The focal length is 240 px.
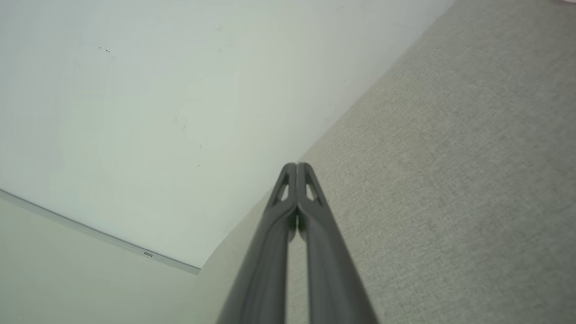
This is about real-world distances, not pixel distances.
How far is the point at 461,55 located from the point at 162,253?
1272mm

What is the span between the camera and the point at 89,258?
3.206ft

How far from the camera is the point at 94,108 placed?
2.257ft

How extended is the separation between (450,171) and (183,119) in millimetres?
669

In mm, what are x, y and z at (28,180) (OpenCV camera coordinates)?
(-987, 70, 892)

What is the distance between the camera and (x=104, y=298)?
928mm

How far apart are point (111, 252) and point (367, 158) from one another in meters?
1.200

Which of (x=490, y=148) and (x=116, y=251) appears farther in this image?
(x=116, y=251)

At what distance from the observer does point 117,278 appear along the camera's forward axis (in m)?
0.991

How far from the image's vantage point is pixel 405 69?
12.86 inches

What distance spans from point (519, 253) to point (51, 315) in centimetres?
128.6

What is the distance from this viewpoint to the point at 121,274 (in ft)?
3.304

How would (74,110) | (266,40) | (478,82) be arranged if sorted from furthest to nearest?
1. (74,110)
2. (266,40)
3. (478,82)

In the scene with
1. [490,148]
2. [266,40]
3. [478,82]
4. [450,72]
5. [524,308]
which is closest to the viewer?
[524,308]

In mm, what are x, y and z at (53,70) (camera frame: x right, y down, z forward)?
(-638, -248, 635)

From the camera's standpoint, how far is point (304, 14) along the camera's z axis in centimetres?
51.4

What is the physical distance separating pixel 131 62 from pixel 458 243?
2.437 feet

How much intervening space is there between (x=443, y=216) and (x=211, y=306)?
46.0cm

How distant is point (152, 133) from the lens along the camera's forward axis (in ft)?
2.360

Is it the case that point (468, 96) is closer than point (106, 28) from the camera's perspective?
Yes

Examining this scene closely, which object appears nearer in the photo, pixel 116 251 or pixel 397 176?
pixel 397 176

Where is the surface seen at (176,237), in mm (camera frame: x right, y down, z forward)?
(-473, 321, 1028)

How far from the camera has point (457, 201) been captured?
16.9 centimetres
